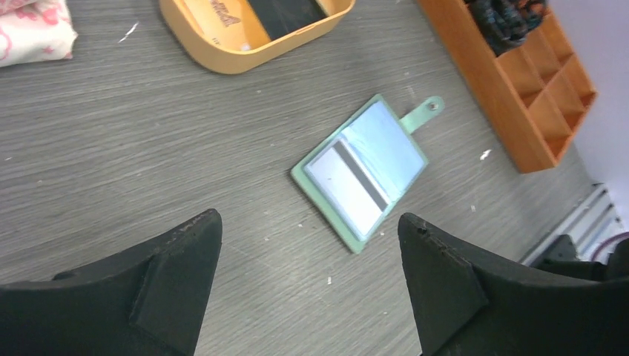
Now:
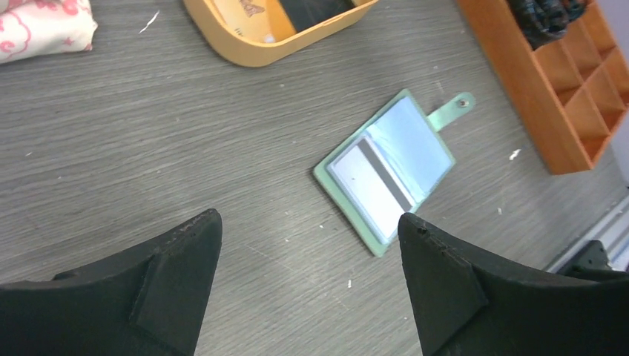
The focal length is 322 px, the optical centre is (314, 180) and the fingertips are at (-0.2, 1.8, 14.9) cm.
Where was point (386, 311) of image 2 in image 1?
[365, 307]
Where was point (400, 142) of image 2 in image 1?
[374, 143]
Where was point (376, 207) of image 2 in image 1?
[353, 206]
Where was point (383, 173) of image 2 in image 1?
[358, 174]
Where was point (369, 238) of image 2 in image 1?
[347, 236]
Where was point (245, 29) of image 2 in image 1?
[221, 38]
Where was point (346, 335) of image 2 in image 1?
[327, 330]
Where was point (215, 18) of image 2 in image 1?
[193, 29]
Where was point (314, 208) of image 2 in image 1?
[293, 207]
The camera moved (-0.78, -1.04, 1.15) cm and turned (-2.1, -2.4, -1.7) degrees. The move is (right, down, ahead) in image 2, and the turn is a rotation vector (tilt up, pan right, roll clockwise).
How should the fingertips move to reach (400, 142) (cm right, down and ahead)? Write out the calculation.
In image 1: (374, 143)
Lens distortion: small
Corrected for the turn = (374, 143) rotated by (2.1, 2.4, 1.7) degrees = (390, 133)
Parallax in x = 390 - 400 = -10 px
Pixels from centre = 390 - 314 = 76 px
Depth = (focal length * move right - pixels from centre * move ahead) / parallax = (322 * (-0.78) - 76 * 1.15) / (-10) = (-251.16 - 87.4) / (-10) = -338.56 / (-10) = 33.9 cm
Right of the camera = (x - centre x) * depth / focal length = (400 - 314) * 33.9 / 322 = 9.1 cm
Down from the camera = (y - centre y) * depth / focal length = (142 - 180) * 33.9 / 322 = -4.0 cm
From the fingertips = (right, down, depth) - fingertips = (9.1, -4.0, 33.9) - (-0.2, 1.8, 14.9) = (9.3, -5.8, 19.0) cm
Between the fingers? no
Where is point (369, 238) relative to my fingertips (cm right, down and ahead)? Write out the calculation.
In image 1: (347, 236)
Lens distortion: small
Corrected for the turn = (347, 236) rotated by (2.1, 2.4, 1.7) degrees = (359, 225)
Parallax in y = 225 - 238 = -13 px
Pixels from centre = 225 - 180 = 45 px
Depth = (focal length * move down - pixels from centre * move ahead) / parallax = (322 * (-1.04) - 45 * 1.15) / (-13) = (-334.88 - 51.75) / (-13) = -386.63 / (-13) = 29.7 cm
Right of the camera = (x - centre x) * depth / focal length = (369 - 314) * 29.7 / 322 = 5.1 cm
Down from the camera = (y - centre y) * depth / focal length = (238 - 180) * 29.7 / 322 = 5.3 cm
From the fingertips = (right, down, depth) - fingertips = (5.1, 5.3, 29.7) - (-0.2, 1.8, 14.9) = (5.3, 3.5, 14.8) cm
Between the fingers? no
